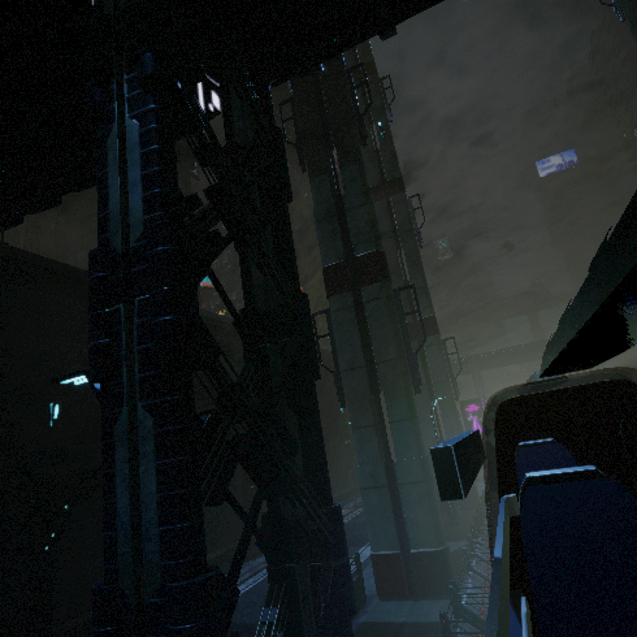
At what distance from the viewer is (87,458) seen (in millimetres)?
16634

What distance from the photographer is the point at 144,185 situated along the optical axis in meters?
4.14

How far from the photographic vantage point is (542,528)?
1.60 m

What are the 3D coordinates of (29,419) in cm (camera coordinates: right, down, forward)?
(-1041, 363, 1530)

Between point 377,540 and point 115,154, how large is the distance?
1160 cm

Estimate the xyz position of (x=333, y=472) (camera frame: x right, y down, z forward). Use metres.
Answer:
(1.42, 13.85, 37.12)

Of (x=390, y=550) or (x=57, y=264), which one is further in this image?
(x=57, y=264)

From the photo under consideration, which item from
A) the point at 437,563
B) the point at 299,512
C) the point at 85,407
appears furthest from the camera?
the point at 85,407

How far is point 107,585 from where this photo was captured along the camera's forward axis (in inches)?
133

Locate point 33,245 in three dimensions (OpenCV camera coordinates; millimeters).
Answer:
(-47840, -12365, 71915)

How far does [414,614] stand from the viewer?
10290 mm

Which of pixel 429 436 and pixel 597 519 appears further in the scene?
pixel 429 436

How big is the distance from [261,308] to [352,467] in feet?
122

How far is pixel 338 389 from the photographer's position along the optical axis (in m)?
13.5

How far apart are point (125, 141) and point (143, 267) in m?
1.60

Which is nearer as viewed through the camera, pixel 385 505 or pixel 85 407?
pixel 385 505

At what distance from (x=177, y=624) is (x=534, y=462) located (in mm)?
2986

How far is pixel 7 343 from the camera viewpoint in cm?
1512

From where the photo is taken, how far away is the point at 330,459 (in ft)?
121

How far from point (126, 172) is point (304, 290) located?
73.5m

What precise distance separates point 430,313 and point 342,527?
1883 cm

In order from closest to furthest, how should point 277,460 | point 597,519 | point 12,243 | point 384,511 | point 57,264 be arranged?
1. point 597,519
2. point 277,460
3. point 384,511
4. point 57,264
5. point 12,243

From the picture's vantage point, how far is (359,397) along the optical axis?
509 inches
